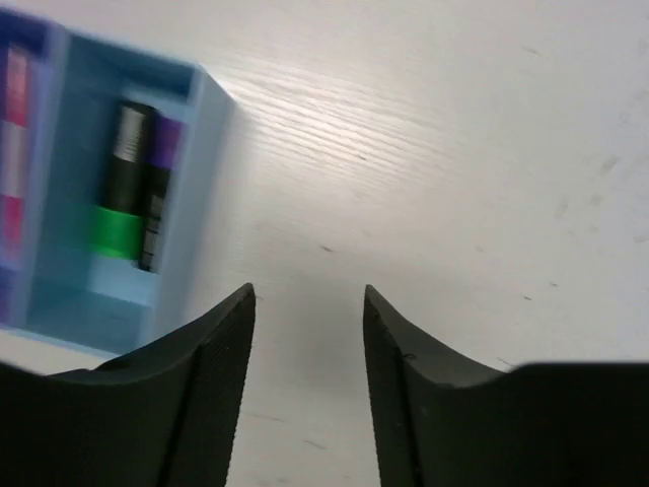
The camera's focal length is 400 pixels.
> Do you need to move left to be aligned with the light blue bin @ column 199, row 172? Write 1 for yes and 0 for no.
1
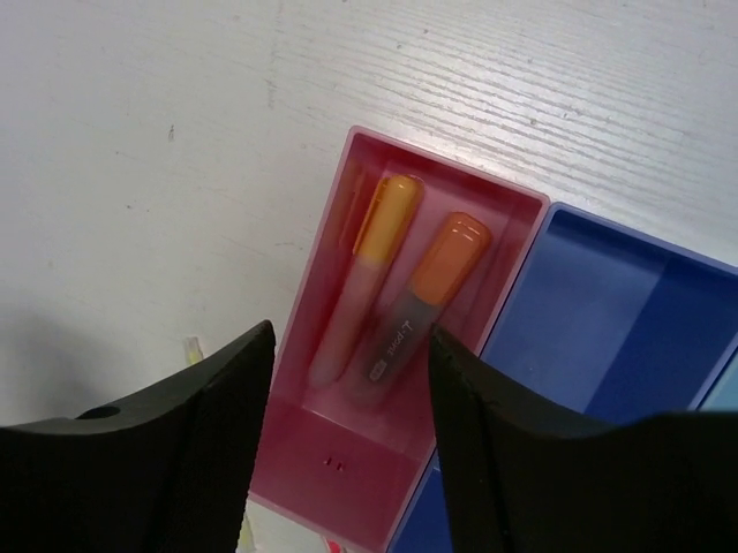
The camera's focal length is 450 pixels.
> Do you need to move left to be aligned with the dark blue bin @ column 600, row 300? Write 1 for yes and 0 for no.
0
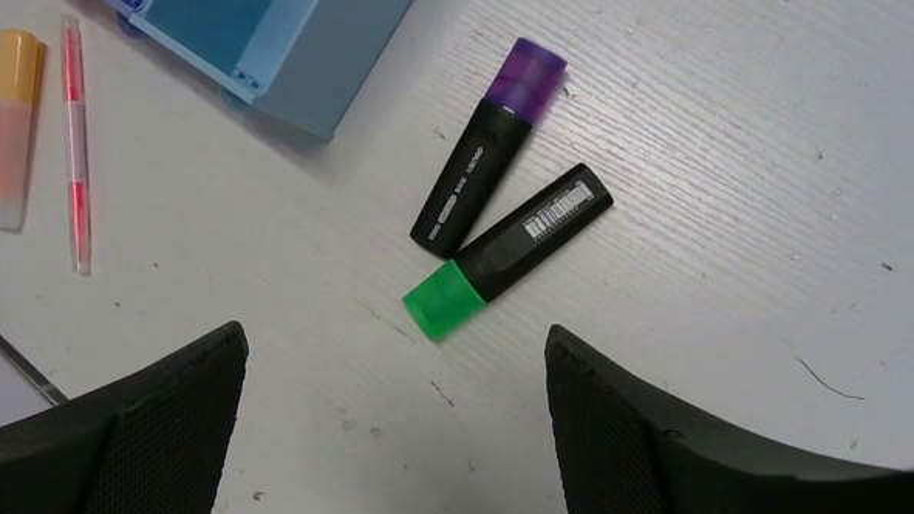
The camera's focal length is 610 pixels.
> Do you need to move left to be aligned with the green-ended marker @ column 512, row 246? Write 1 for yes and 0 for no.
0
